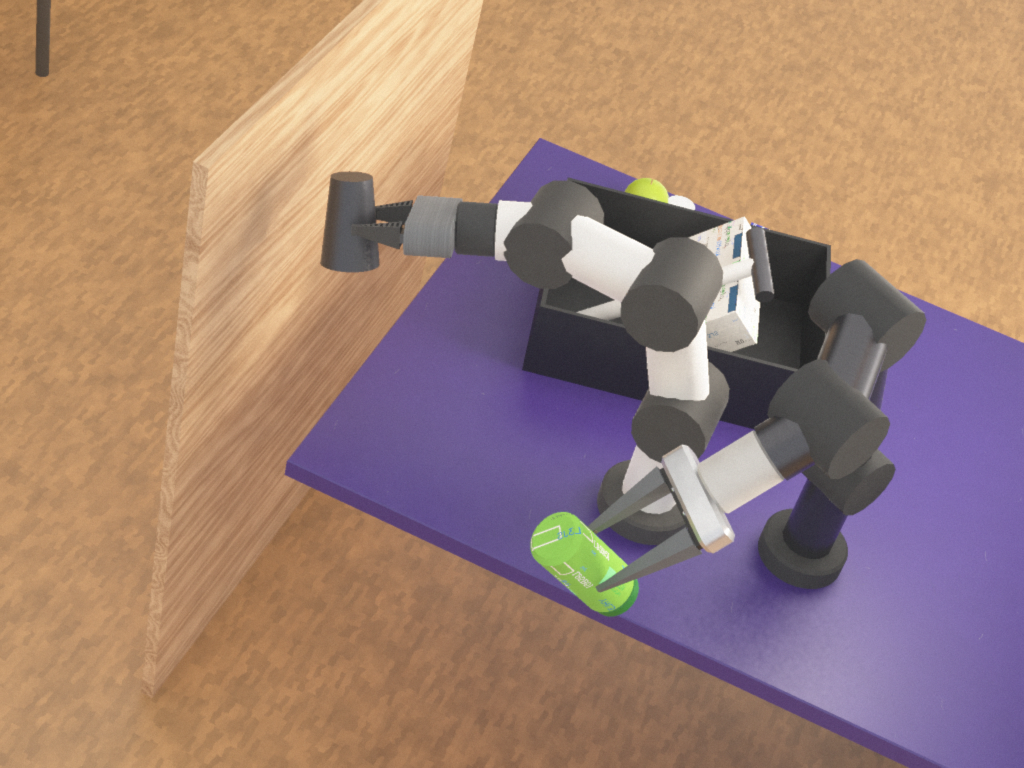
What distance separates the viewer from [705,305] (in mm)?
2031

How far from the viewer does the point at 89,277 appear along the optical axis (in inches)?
129.51

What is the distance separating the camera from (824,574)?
2234 millimetres

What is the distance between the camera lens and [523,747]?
273.1cm

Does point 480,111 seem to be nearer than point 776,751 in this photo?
No

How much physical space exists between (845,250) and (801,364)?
1343 millimetres

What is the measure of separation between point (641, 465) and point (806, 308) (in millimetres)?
546

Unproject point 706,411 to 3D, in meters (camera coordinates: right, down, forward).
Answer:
(0.234, 0.033, 2.123)

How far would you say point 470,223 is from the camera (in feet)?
7.029

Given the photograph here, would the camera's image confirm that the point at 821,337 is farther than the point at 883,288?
Yes

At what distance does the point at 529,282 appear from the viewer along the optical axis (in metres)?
2.163

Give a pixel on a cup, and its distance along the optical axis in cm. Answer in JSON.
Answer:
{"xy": [340, 218], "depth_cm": 215.1}

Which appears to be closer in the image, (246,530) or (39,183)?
(246,530)

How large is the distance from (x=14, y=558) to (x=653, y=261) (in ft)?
4.193

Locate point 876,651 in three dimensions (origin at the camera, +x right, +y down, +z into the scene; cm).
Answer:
(45.5, 33.4, 220.1)

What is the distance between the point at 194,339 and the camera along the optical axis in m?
2.167

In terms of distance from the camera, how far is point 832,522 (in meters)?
2.197

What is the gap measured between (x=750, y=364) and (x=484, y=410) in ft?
1.192
